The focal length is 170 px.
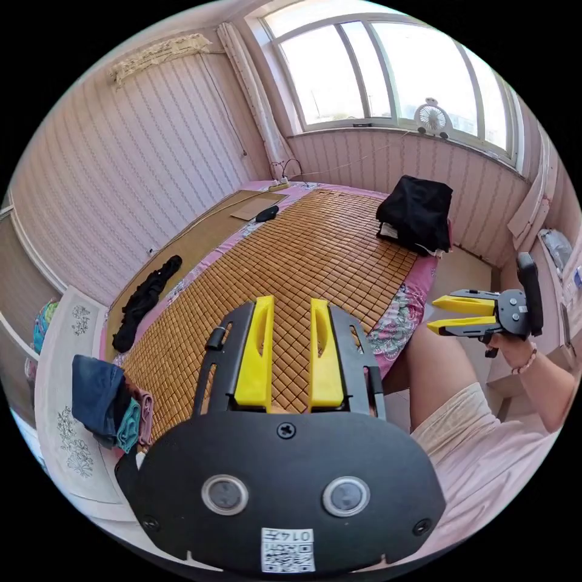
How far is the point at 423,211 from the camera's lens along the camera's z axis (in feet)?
1.678

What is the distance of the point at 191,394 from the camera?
53.1 centimetres

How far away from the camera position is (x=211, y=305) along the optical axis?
77.5 centimetres

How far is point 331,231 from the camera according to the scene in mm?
840

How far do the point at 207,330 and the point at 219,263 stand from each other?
1.477 feet

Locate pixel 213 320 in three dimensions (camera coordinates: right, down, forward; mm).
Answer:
(-363, 104, 719)

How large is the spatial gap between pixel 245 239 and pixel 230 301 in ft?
1.555

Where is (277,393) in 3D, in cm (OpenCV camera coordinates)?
(-4.9, 29.5, 47.3)

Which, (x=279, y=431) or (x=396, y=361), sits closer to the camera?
(x=279, y=431)

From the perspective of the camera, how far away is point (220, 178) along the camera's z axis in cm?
164.0

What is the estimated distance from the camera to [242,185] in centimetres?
187.7

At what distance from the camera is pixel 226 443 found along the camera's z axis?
41mm

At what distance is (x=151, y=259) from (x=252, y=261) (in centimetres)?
151.8

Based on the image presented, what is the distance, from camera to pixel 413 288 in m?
0.544

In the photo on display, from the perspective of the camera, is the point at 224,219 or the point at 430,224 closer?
the point at 430,224

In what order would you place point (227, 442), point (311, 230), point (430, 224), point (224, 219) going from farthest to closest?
point (224, 219), point (311, 230), point (430, 224), point (227, 442)

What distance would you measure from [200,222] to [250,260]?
1.163 m

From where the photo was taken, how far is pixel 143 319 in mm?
902

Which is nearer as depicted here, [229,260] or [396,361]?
[396,361]

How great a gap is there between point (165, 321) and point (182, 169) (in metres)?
1.641

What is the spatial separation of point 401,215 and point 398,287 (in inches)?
11.25

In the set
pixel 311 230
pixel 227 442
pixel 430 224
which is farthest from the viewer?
pixel 311 230

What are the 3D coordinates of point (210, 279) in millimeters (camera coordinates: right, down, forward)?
(-468, -102, 900)
